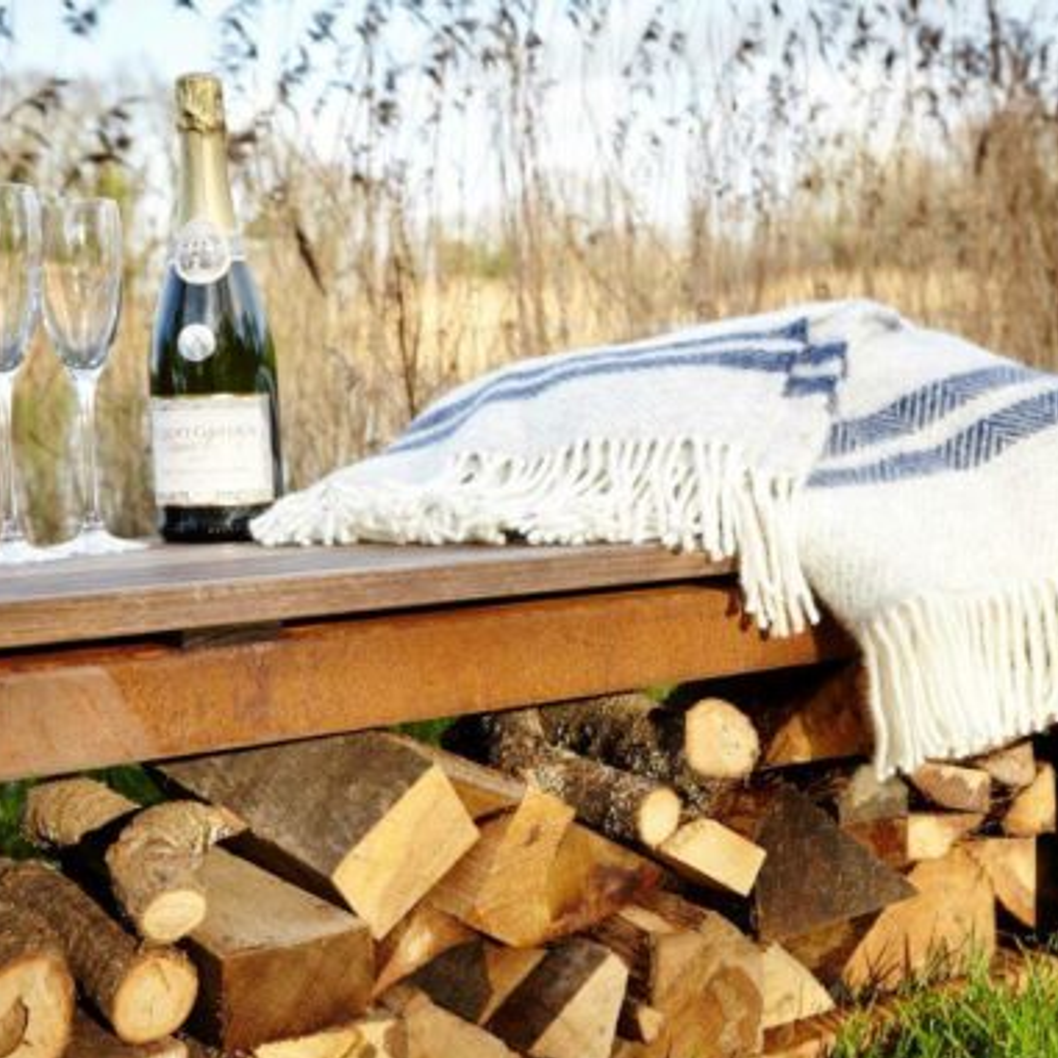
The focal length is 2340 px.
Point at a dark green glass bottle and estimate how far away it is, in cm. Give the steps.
Position in the image: (209, 354)
Opposite edges: (204, 76), (215, 537)
Span in the image = √((215 − 204)² + (537 − 76)²) = 461 px
True span ≈ 32.2 cm
Depth = focal length × true span ÷ span in the image = 2340 × 32.2 ÷ 461 = 163.4 cm
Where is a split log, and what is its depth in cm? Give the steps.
Position in the image: (342, 815)
Opposite edges: (162, 765), (465, 851)
Span in the image = √((465 − 162)² + (851 − 765)²) = 315 px
True span ≈ 18.4 cm
Depth = focal length × true span ÷ span in the image = 2340 × 18.4 ÷ 315 = 136.7 cm
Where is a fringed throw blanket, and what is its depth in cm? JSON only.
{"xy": [828, 504], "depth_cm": 147.1}
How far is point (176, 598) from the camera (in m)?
1.25
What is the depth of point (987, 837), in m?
1.67
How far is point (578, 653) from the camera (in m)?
1.41
